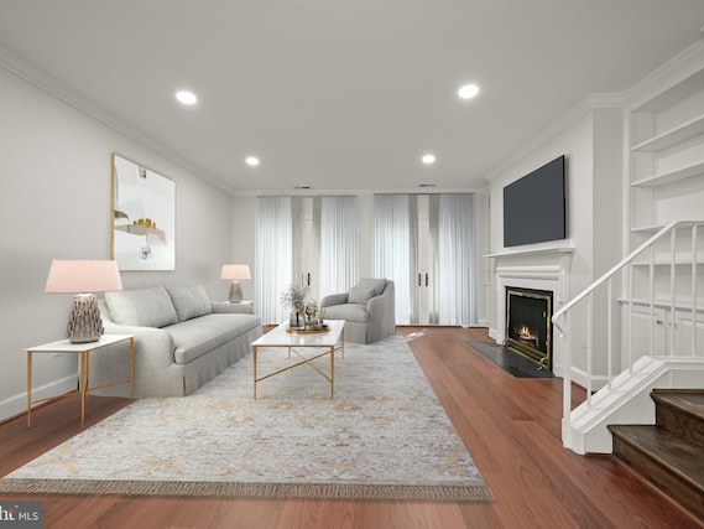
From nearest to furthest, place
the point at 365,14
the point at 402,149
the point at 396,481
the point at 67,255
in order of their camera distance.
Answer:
the point at 396,481
the point at 365,14
the point at 67,255
the point at 402,149

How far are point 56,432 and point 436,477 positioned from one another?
8.06ft

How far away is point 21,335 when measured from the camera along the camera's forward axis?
2552 mm

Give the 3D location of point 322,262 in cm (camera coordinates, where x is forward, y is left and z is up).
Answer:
(639, 57, 5)

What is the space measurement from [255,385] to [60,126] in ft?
9.08

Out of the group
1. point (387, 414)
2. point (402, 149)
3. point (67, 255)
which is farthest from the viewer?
point (402, 149)

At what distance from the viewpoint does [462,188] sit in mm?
6183

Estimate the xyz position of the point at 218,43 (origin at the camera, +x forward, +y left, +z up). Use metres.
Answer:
(2.27, 0.91, 1.49)

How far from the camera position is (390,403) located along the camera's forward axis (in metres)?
2.68

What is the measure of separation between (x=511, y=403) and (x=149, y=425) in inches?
108

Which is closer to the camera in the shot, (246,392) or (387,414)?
(387,414)

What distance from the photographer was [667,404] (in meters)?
1.88

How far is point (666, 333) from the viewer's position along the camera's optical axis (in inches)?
101

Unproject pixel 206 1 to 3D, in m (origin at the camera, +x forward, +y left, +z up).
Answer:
(1.91, 0.83, 1.50)

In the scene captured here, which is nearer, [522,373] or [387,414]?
[387,414]

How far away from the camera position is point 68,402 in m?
2.80

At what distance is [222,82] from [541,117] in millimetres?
3044

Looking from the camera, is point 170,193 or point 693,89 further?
point 170,193

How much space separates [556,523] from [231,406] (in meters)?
2.17

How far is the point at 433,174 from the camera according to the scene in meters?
5.33

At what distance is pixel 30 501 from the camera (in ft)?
5.13

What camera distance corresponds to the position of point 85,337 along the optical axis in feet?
8.17

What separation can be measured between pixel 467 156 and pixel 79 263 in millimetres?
4382
